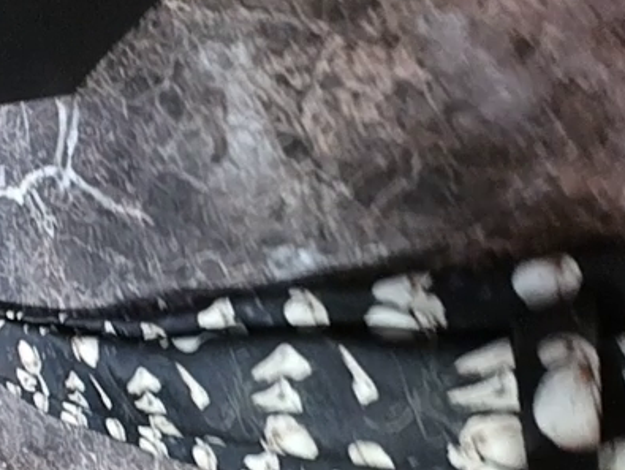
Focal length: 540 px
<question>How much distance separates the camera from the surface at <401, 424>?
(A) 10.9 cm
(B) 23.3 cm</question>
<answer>(A)</answer>
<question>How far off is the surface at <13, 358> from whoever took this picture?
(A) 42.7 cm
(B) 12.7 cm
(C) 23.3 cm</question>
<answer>(C)</answer>
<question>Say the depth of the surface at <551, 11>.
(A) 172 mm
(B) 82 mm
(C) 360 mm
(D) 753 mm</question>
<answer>(B)</answer>
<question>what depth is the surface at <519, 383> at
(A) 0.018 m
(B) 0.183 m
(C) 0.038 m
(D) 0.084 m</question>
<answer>(D)</answer>
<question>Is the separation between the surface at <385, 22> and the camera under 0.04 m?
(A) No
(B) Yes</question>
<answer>(A)</answer>
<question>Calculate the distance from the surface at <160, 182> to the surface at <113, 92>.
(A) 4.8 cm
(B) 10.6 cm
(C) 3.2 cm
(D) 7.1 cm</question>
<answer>(C)</answer>
